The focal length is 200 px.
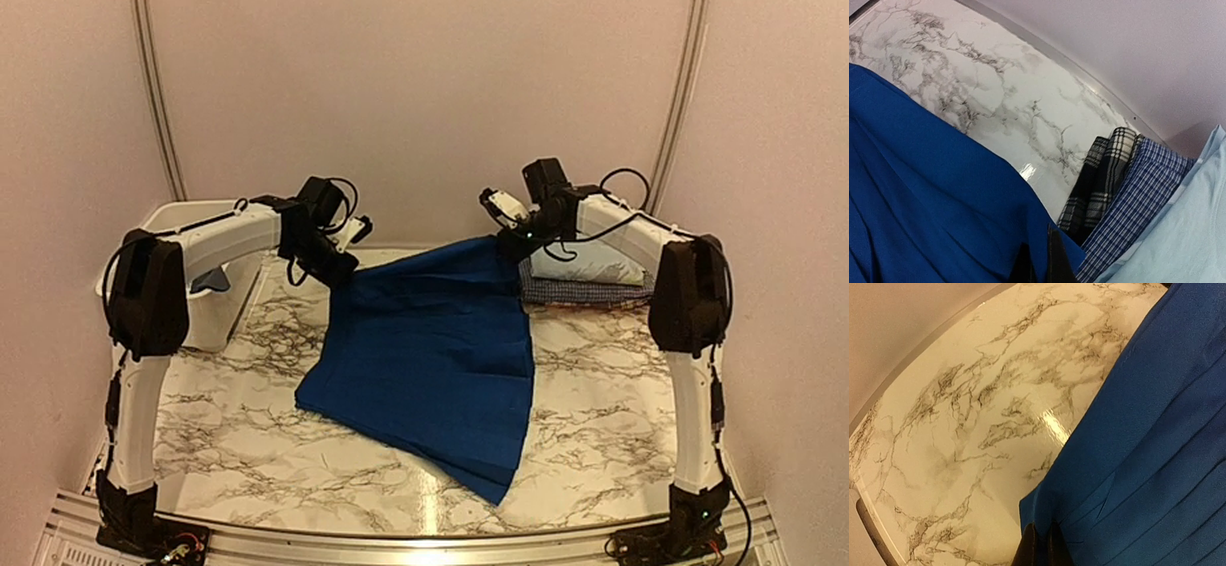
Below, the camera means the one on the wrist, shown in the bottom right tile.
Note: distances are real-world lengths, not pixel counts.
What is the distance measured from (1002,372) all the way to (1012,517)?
0.15 m

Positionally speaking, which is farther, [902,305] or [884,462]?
[884,462]

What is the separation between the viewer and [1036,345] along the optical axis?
0.685 ft

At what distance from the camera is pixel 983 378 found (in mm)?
208

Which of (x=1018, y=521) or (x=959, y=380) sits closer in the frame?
(x=1018, y=521)

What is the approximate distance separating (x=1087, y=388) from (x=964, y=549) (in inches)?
8.72

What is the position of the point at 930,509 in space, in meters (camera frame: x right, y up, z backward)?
(-0.128, -0.093, -0.192)

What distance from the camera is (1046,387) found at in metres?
0.20

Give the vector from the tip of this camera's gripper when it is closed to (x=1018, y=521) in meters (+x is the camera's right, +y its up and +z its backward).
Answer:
(-0.023, -0.040, -0.091)

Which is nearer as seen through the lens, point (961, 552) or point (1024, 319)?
point (961, 552)

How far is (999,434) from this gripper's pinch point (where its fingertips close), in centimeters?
12.3

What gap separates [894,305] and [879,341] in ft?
0.18

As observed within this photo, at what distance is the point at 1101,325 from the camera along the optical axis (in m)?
0.21

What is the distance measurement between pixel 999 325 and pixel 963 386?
8.6 centimetres

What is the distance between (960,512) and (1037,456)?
0.10 metres

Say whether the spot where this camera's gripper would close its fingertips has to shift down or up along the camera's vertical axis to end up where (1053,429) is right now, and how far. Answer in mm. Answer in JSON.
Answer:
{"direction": "up", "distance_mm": 52}

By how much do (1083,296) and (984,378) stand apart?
164 millimetres

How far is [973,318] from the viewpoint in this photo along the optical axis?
0.730 feet

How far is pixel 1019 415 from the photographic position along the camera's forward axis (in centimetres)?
19.9

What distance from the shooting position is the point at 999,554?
0.589 feet

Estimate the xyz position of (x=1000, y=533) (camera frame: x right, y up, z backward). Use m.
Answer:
(-0.042, -0.109, -0.183)

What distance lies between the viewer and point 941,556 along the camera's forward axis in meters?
0.18

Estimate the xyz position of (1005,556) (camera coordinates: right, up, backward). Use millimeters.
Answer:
(-37, -135, -179)

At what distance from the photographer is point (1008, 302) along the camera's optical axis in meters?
0.22

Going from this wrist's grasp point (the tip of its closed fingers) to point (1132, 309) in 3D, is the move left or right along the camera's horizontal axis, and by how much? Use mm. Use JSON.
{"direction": "right", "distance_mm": 117}
